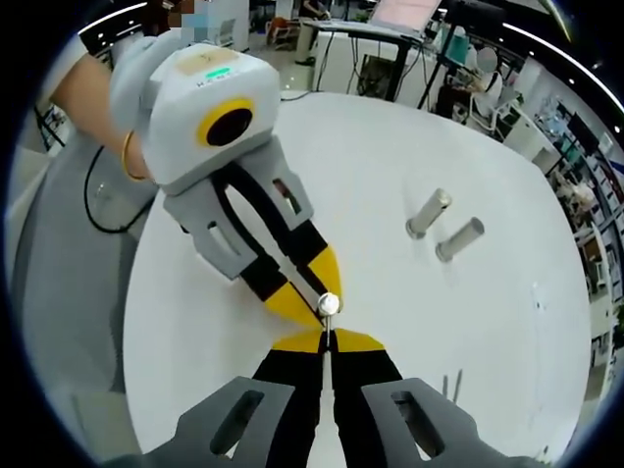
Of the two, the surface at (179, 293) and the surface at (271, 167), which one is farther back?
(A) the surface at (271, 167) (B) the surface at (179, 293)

B

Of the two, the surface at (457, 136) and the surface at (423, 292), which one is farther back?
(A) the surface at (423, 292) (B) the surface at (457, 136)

B

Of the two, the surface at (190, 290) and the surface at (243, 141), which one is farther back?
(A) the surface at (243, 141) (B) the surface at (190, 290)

B

